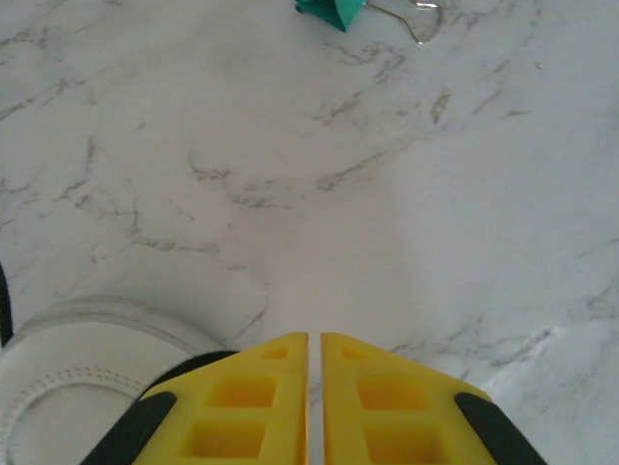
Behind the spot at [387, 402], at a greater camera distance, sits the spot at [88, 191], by 3 inches.
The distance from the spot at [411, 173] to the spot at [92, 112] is 5 inches.
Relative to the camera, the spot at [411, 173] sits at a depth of 6 inches.
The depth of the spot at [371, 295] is 6 inches.
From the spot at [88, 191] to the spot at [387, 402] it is 6 inches.
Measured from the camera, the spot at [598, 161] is 7 inches away.
